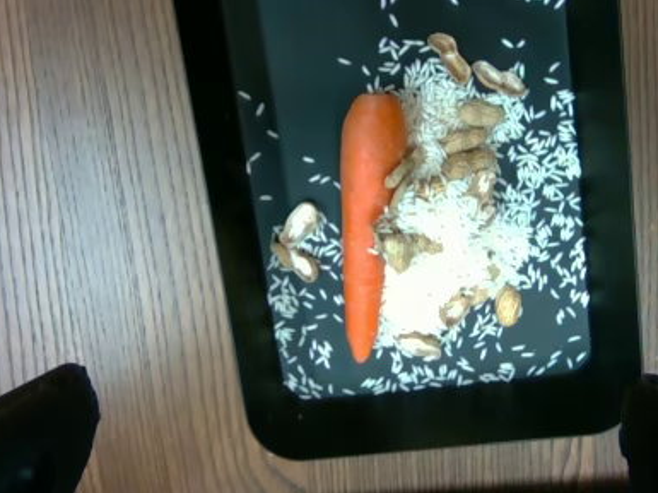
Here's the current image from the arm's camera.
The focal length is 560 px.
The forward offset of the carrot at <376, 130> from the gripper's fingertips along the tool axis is one hundred seventy-two millimetres.
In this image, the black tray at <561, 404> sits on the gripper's right.
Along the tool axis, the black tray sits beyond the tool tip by one hundred forty-seven millimetres.
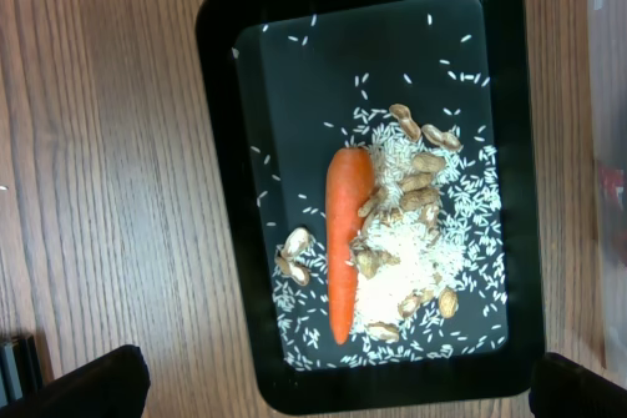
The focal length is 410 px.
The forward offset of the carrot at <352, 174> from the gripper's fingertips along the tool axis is one hundred seventy-three millimetres.
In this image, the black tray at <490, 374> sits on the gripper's right.
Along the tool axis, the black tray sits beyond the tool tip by one hundred forty-seven millimetres.
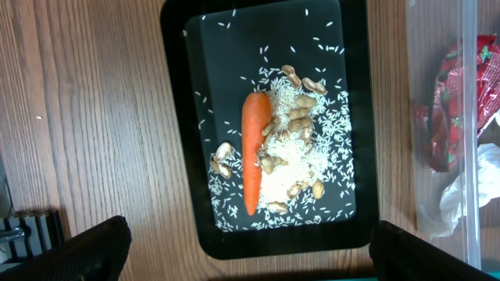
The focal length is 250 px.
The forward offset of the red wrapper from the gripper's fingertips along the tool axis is one hundred fifty-six millimetres.
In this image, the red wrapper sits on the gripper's right.
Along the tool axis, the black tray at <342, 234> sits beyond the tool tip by one hundred forty-three millimetres.
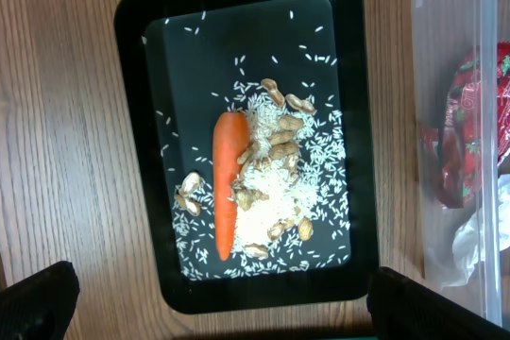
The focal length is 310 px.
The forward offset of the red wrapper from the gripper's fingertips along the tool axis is one hundred forty-eight millimetres.
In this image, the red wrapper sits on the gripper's right.
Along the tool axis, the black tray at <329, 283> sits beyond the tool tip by one hundred forty-three millimetres.
